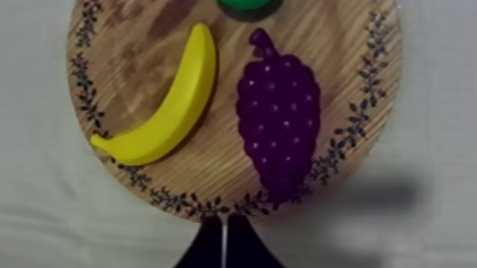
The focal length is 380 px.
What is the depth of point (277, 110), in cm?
28.1
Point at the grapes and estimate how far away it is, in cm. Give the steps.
Position in the image: (279, 121)
Edges: (238, 117), (320, 117)
Apparent size = 320 − 238 = 82 px
Actual size ≈ 6.4 cm
Depth = focal length × actual size ÷ apparent size = 380 × 6.4 ÷ 82 = 29.7 cm
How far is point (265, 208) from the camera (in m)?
0.339
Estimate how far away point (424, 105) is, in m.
0.293
